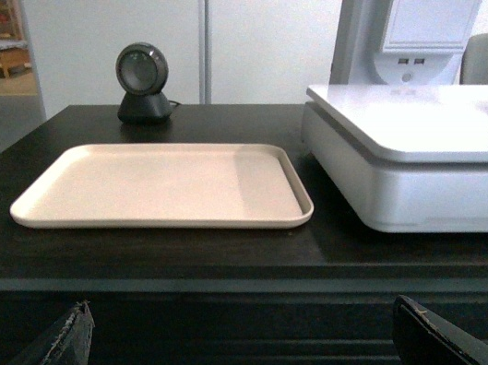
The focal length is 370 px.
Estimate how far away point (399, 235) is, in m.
0.34
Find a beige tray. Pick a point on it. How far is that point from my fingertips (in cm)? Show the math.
Where the fingertips would meet: pixel (239, 313), depth ≈ 10.0 cm
Beige tray: pixel (99, 184), depth ≈ 45.2 cm
Forward = object depth - fingertip depth = 45.2 - 10.0 = 35.2 cm
Right of the fingertips ≈ -14.0 cm
Down from the fingertips ≈ -7.8 cm
Straight-line distance = √(forward² + right² + down²) = √(35.2² + (-14.0)² + (-7.8)²) = 38.7 cm
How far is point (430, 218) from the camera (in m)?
0.31
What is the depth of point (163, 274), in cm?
31.6
